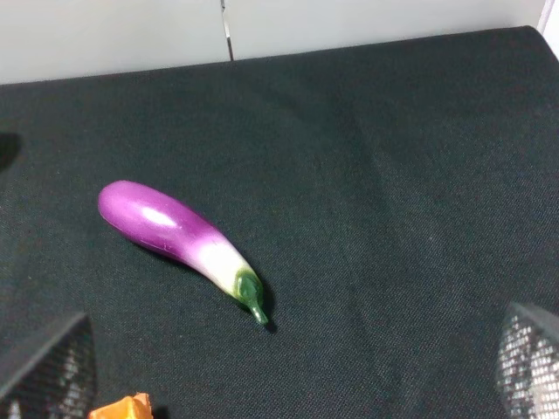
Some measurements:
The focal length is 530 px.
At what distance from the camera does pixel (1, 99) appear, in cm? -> Roughly 62.8 cm.
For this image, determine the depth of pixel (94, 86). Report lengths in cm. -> Roughly 63.5 cm.
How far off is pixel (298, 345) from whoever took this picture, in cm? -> Roughly 40.0 cm.
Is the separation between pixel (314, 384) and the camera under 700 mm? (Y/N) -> Y.
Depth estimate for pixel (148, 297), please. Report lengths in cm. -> Roughly 43.7 cm.
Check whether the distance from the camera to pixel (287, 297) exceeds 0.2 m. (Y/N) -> Y.
